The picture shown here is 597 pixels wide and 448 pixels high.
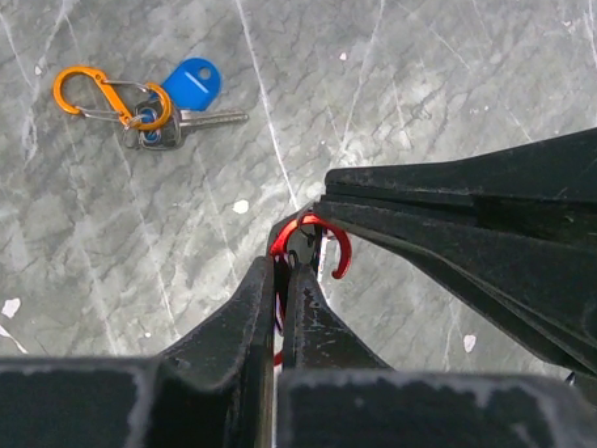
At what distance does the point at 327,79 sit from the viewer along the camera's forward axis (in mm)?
271

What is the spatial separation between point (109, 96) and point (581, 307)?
0.211 metres

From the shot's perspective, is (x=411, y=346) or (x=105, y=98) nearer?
(x=105, y=98)

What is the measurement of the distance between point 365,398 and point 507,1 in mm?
335

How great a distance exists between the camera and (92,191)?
0.236m

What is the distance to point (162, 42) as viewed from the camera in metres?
0.244

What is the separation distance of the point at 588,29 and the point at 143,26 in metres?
0.280

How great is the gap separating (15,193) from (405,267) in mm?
199

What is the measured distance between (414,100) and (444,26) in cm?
4.9

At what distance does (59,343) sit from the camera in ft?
0.769

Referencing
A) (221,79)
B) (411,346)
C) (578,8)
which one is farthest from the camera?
(578,8)

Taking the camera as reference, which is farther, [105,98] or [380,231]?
[105,98]

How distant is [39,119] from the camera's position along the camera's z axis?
0.228 meters

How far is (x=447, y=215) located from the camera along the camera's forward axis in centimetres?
11.0

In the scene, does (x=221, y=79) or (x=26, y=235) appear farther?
(x=221, y=79)

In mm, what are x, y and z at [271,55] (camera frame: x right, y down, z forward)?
(-14, -86, 261)

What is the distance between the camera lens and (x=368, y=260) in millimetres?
282

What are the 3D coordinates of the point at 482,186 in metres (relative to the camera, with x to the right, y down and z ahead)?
(0.037, -0.008, 0.102)

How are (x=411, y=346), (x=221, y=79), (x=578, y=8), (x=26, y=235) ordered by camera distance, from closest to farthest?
(x=26, y=235) → (x=221, y=79) → (x=411, y=346) → (x=578, y=8)

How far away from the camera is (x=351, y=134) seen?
0.276 meters

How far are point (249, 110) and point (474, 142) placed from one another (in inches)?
5.40

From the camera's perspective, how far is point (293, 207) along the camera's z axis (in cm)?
26.8

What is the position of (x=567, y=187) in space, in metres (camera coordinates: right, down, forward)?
(0.048, -0.006, 0.090)
